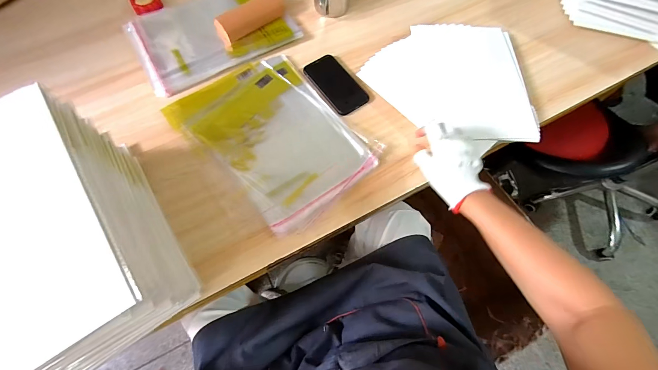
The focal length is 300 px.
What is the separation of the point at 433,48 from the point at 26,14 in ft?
3.209

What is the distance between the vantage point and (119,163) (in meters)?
0.462

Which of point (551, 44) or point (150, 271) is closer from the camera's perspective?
point (150, 271)

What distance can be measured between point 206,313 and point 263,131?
1.229 feet

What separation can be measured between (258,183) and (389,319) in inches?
13.32

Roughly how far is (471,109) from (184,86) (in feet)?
1.907

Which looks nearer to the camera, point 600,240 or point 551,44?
point 551,44

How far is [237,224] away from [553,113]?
664 millimetres

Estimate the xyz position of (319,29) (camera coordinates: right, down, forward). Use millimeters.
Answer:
(-22, -358, 680)

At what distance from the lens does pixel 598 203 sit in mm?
1366

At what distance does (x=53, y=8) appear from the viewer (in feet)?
2.437

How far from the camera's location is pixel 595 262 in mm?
1314

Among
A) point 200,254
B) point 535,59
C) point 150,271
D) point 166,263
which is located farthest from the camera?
point 535,59

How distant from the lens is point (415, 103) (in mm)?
602

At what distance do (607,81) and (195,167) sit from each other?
0.862 meters

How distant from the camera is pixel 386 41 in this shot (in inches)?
26.29

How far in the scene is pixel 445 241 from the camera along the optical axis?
1287 mm

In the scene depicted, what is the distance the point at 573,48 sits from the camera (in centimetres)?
65.4

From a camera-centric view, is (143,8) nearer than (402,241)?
No

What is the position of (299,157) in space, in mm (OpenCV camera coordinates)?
(-57, -53, 564)

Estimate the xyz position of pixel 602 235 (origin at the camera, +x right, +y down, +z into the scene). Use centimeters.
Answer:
(122.0, 22.5, 131.4)

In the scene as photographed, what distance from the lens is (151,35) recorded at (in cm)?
64.8

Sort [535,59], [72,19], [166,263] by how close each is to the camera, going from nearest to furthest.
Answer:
[166,263], [535,59], [72,19]
